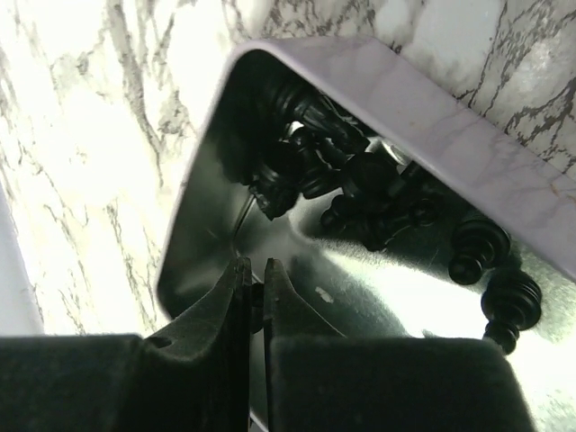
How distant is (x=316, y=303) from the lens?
0.169 meters

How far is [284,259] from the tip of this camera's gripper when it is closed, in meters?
0.025

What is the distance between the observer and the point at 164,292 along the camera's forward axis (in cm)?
15.1

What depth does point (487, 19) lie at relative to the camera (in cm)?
10.0

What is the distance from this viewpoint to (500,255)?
4.35 inches

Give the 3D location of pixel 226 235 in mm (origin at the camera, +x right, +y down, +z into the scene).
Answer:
(-28, 9, 174)

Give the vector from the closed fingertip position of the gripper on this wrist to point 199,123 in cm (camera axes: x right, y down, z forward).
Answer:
(-2.9, -6.1, 2.5)

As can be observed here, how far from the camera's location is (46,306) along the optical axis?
0.417m

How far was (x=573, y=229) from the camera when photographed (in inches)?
3.00

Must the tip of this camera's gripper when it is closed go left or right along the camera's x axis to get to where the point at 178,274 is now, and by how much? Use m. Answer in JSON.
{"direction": "left", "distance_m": 0.033}

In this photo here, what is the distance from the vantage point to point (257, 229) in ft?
0.571

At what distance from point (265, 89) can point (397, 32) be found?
41mm

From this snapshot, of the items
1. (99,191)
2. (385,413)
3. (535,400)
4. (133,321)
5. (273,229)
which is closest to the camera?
(385,413)

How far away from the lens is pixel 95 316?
0.336m

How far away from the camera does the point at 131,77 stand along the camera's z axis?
0.189 metres

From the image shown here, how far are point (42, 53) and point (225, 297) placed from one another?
0.220 meters

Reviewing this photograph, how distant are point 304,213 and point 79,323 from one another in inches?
12.48

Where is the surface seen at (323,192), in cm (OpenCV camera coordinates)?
(1.2, -0.8, 13.4)

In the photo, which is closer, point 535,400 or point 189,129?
point 535,400

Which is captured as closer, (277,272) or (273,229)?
(277,272)

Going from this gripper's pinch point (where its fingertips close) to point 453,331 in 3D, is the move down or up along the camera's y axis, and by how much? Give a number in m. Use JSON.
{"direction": "down", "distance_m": 0.020}

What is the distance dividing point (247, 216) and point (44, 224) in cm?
24.9

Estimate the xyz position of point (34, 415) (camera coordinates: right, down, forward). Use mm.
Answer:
(-20, 16, 30)

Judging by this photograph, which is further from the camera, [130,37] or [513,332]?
[130,37]

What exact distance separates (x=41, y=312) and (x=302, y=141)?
43.8 centimetres

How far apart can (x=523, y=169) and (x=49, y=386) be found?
0.097m

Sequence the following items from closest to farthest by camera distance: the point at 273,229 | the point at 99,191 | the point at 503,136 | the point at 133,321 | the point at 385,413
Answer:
the point at 385,413
the point at 503,136
the point at 273,229
the point at 99,191
the point at 133,321
